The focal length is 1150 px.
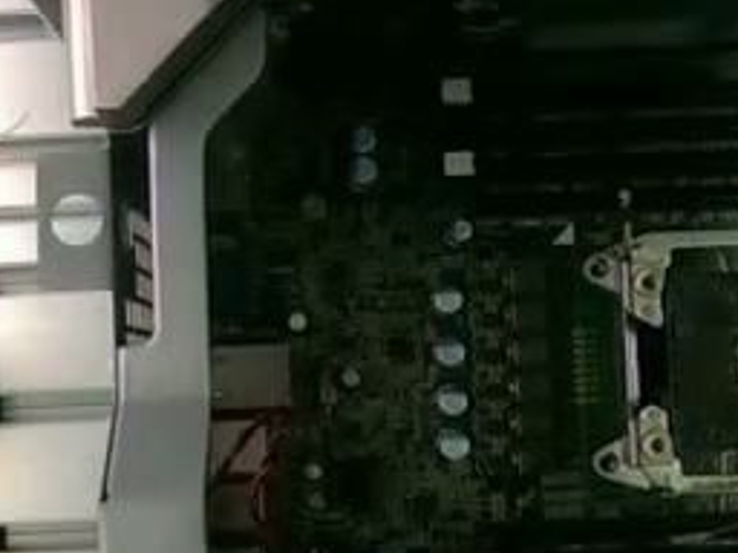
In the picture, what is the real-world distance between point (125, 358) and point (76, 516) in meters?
0.17

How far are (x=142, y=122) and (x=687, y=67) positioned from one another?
197 mm

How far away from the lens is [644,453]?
12.88 inches

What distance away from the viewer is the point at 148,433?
0.610ft

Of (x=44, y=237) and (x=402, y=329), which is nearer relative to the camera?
(x=44, y=237)

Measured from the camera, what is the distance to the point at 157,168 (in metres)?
0.20

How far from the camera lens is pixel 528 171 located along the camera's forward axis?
33.6 centimetres

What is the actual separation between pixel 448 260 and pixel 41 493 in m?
0.14

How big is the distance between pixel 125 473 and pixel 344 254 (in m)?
0.16

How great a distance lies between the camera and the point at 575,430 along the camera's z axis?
1.086ft

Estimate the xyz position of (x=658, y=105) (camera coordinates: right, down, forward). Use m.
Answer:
(0.083, -0.049, 0.340)

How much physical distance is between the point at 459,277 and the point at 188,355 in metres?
0.15

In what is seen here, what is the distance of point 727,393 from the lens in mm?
333

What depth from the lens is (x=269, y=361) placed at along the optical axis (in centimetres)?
30.0

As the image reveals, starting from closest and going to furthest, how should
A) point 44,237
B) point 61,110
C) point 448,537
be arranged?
point 44,237 → point 448,537 → point 61,110

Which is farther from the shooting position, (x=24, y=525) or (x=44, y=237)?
(x=24, y=525)

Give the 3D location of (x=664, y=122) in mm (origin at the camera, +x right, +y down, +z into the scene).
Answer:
(85, -44, 340)

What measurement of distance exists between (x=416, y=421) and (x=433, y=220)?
0.192ft

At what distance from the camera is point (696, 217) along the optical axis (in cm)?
33.8

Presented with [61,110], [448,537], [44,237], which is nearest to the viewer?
[44,237]

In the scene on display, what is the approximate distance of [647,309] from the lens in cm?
33.4

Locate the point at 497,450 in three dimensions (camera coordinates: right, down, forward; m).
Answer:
(0.036, 0.050, 0.329)
